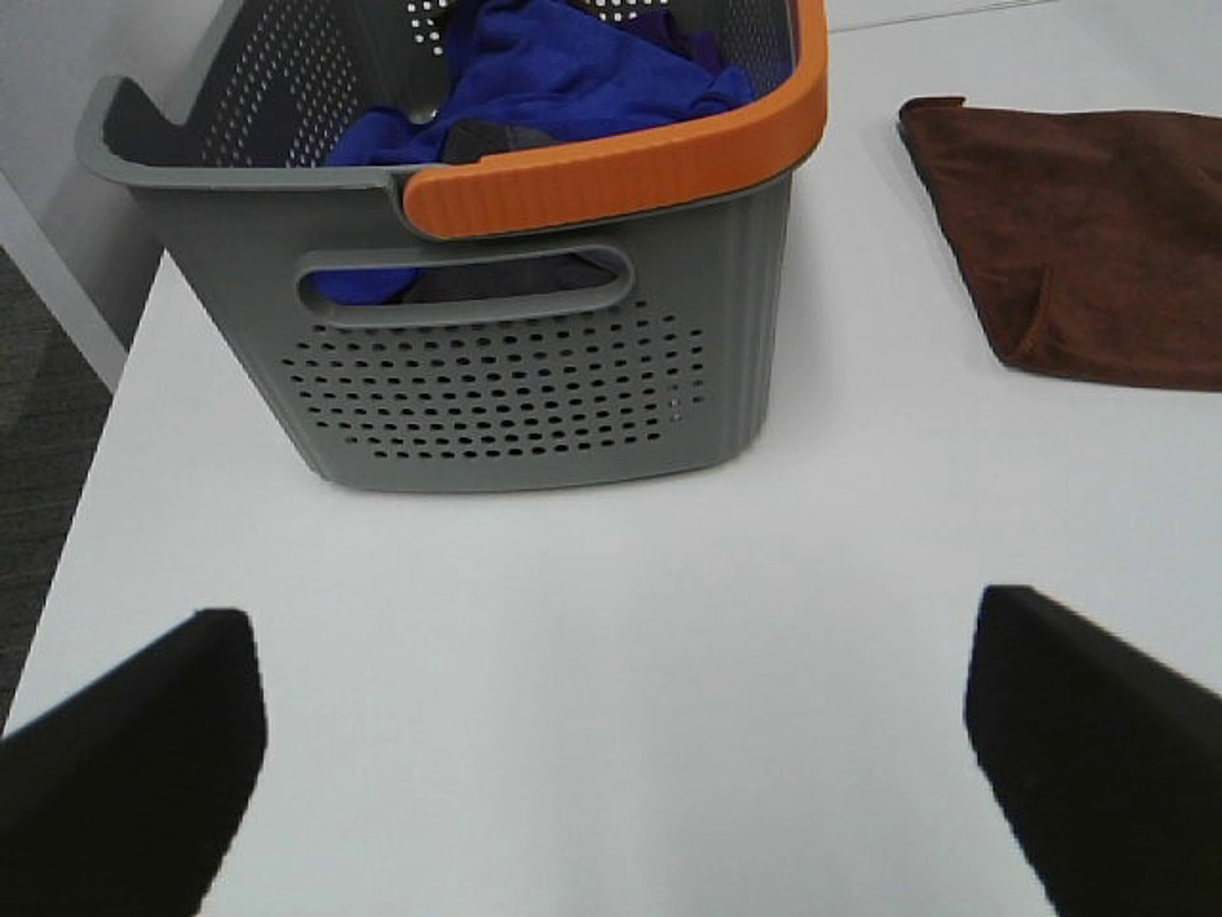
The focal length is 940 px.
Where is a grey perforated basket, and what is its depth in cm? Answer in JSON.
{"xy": [634, 377], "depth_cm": 38.1}
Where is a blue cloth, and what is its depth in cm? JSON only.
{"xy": [541, 65], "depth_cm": 58.9}
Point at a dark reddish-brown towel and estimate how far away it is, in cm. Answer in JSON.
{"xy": [1079, 218], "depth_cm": 53.5}
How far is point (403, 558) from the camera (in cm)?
43.0
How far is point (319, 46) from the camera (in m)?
0.553
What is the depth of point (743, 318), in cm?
36.9
